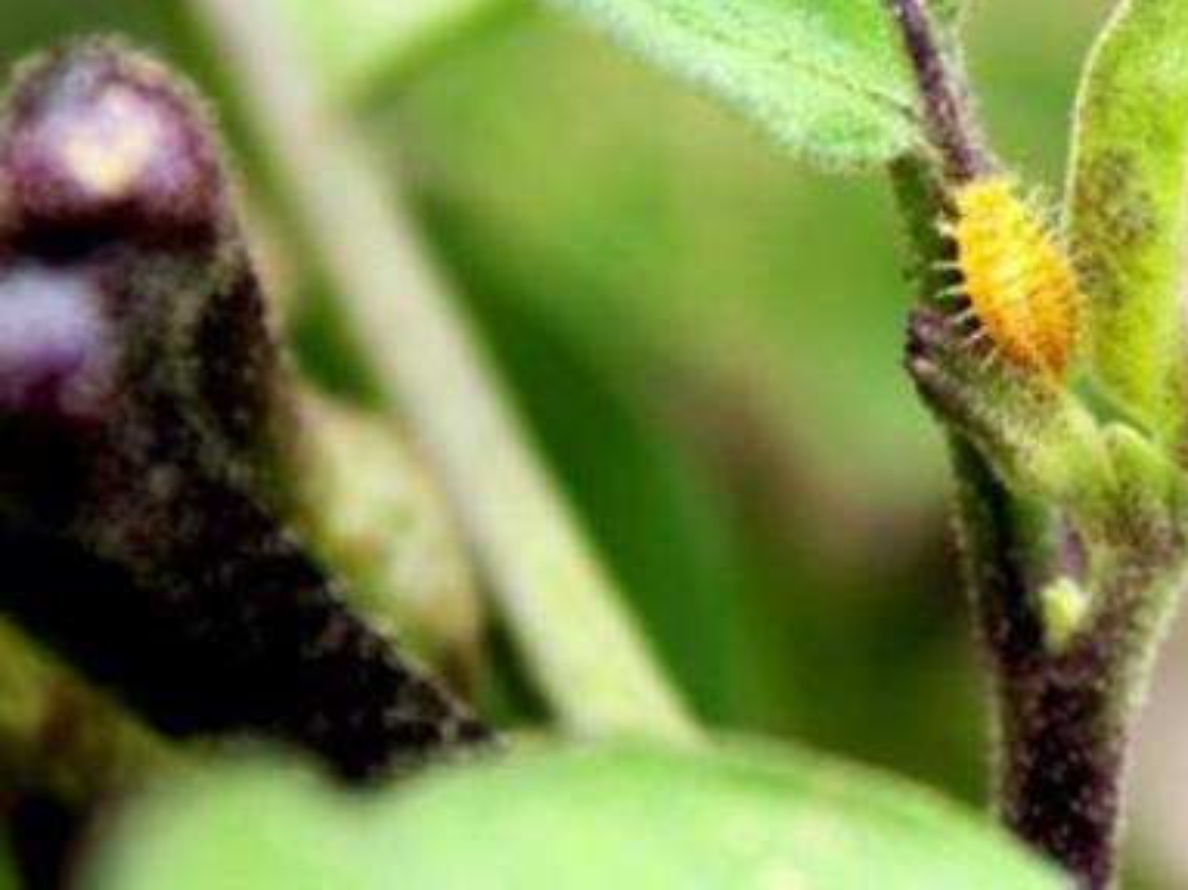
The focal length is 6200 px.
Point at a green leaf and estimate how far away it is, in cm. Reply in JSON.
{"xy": [566, 832], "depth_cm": 15.3}
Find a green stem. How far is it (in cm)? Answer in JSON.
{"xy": [435, 370], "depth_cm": 24.8}
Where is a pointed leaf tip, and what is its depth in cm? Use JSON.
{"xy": [1174, 128], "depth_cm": 17.9}
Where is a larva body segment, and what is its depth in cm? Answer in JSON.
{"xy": [1015, 277], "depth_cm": 18.5}
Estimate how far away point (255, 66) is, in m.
0.27
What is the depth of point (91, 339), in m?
0.18
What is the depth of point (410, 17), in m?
0.28
